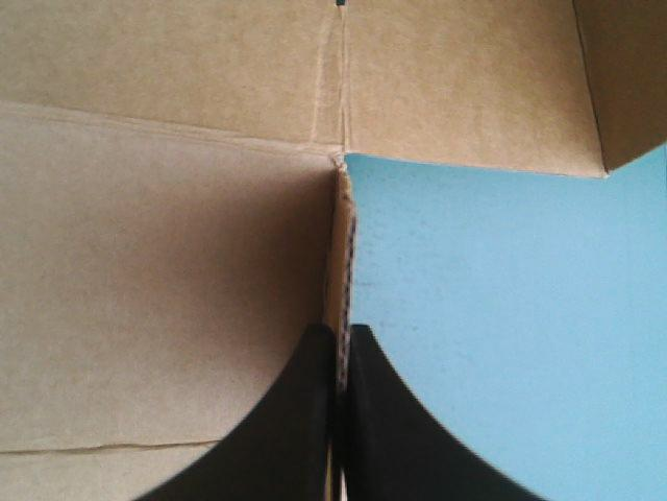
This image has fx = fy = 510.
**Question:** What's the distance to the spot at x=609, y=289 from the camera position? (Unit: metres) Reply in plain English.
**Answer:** The camera sees the spot at x=609, y=289 at a depth of 0.406 m.

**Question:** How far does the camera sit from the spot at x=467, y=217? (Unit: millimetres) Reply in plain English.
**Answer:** The spot at x=467, y=217 sits 342 mm from the camera.

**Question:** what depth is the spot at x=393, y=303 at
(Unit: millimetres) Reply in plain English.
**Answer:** The spot at x=393, y=303 appears at a camera distance of 312 mm.

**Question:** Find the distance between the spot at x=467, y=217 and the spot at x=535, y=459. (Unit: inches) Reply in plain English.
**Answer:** Going straight from the spot at x=467, y=217 to the spot at x=535, y=459 covers 6.9 in.

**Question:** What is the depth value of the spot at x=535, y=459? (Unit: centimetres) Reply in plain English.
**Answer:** The estimated depth of the spot at x=535, y=459 from the camera is 36.1 cm.

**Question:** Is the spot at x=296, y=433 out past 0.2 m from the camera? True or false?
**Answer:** False.

